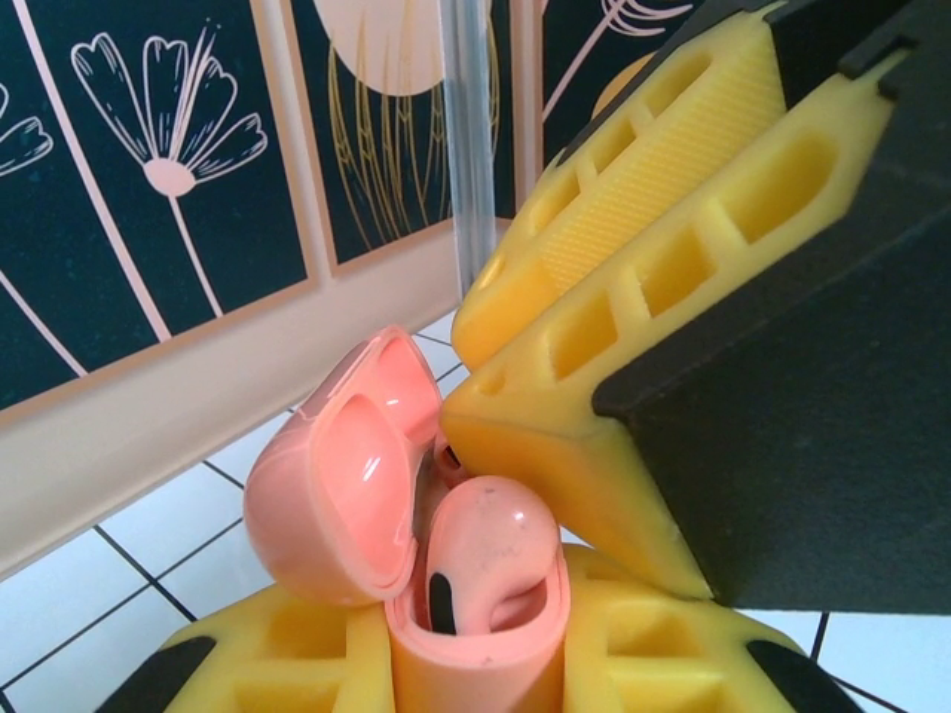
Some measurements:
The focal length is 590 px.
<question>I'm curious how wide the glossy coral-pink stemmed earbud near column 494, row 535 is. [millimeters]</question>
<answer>about 15 millimeters</answer>
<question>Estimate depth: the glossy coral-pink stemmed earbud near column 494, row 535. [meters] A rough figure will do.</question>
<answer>about 0.07 meters</answer>
